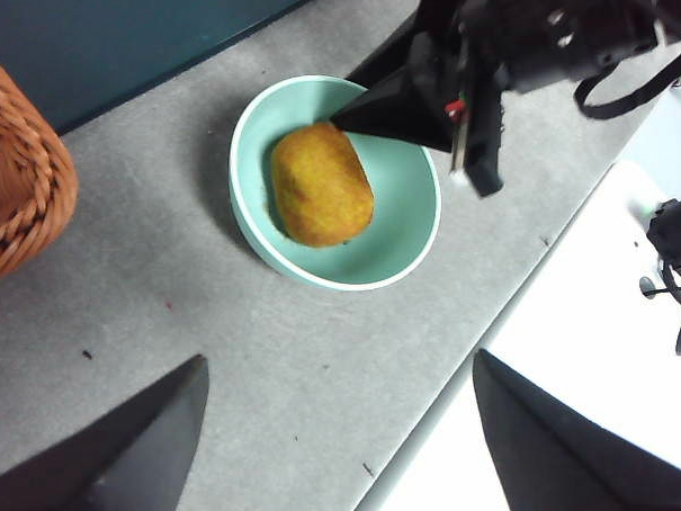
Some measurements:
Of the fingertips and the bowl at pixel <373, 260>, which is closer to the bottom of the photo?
The fingertips are closer to the bottom edge than the bowl at pixel <373, 260>.
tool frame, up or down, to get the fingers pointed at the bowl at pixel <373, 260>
You'd move down.
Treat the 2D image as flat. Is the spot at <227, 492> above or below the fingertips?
In the 2D image, the spot at <227, 492> is below the fingertips.
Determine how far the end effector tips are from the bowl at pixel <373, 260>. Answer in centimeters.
Around 17.6 cm, I'd say.
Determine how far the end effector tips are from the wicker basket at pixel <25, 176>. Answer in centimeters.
Around 15.9 cm, I'd say.
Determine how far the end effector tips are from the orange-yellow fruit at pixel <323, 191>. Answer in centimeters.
Around 16.3 cm, I'd say.
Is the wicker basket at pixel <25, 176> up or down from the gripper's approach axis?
The gripper should go up.
